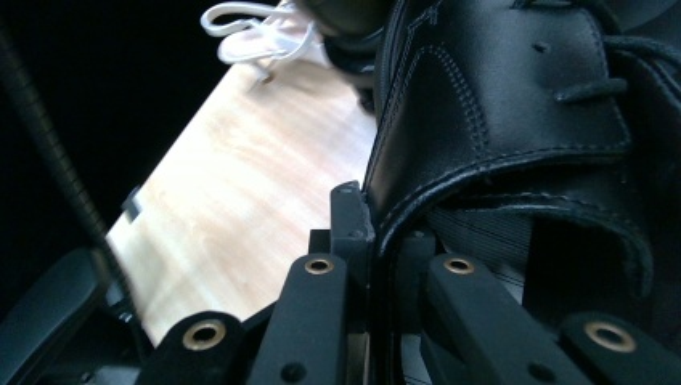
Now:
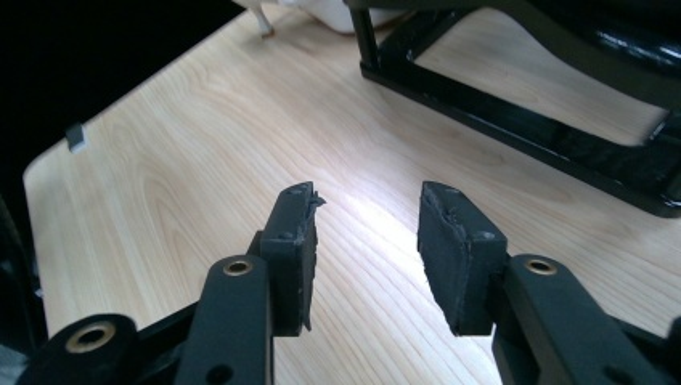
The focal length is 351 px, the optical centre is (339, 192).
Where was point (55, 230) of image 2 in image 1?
[146, 295]
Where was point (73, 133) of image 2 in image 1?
[127, 207]
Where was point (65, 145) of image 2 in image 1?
[125, 219]
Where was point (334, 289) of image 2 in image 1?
hidden
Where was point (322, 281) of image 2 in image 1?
hidden
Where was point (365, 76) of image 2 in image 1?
[365, 112]
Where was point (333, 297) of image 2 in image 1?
hidden
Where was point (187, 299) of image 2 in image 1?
hidden
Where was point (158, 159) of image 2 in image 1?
[208, 220]
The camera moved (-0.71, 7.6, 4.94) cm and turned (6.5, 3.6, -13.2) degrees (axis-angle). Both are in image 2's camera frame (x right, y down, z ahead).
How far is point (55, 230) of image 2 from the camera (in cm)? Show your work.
In image 1: (146, 295)
Lens distortion: small
Corrected for the turn = (146, 295) rotated by (-6.5, -3.6, 13.2) degrees = (84, 291)
Shift in y = 291 - 230 = 61 px
Pixels from centre = 291 - 192 = 99 px
Depth = (focal length · move down - pixels from centre · move ahead) / shift = (351 · 7.6 - 99 · 4.94) / 61 = (2667.6 - 489.06) / 61 = 2178.54 / 61 = 35.7 cm
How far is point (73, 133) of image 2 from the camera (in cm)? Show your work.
In image 1: (127, 207)
Lens distortion: small
Corrected for the turn = (127, 207) rotated by (-6.5, -3.6, 13.2) degrees = (93, 194)
Shift in y = 194 - 133 = 61 px
Pixels from centre = 194 - 192 = 2 px
Depth = (focal length · move down - pixels from centre · move ahead) / shift = (351 · 7.6 - 2 · 4.94) / 61 = (2667.6 - 9.88) / 61 = 2657.72 / 61 = 43.6 cm
